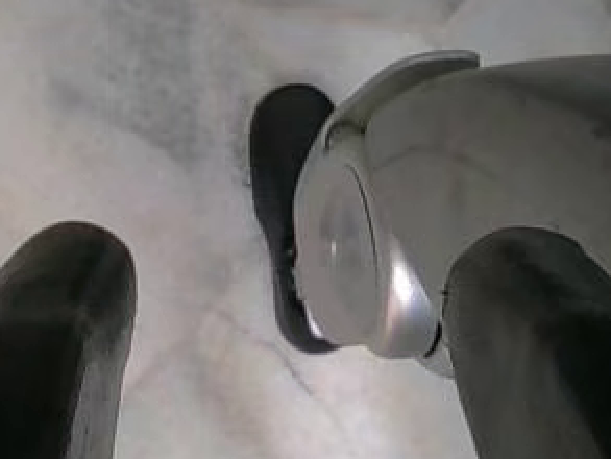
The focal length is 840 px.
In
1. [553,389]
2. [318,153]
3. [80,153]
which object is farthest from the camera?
[80,153]

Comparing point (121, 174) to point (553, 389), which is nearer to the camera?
point (553, 389)

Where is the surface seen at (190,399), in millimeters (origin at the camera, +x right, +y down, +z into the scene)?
(-84, 123, 595)

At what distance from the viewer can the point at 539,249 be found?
0.097 meters

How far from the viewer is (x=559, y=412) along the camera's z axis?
0.076 m

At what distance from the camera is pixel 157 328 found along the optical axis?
58.6 centimetres

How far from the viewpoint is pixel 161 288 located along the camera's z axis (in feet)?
1.914

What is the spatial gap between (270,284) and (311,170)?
298 millimetres

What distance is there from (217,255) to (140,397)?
11.6 centimetres

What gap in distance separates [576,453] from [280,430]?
55.2 centimetres

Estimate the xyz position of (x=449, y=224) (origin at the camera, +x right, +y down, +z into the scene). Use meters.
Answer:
(0.032, -0.001, 0.193)

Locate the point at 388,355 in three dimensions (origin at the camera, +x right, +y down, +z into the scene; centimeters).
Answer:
(2.4, 3.8, 25.2)

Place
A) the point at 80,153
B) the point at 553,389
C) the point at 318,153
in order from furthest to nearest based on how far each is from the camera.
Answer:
1. the point at 80,153
2. the point at 318,153
3. the point at 553,389

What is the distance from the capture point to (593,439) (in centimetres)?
7.0

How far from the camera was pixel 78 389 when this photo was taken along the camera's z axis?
69 mm

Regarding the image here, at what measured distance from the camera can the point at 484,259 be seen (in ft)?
0.329

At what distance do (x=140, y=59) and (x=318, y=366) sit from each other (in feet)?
0.818

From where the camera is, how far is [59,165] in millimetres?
564

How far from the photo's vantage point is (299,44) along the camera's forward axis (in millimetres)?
575

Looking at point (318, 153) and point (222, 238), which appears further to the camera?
point (222, 238)

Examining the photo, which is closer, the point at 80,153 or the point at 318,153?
the point at 318,153

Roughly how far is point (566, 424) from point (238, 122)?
515mm
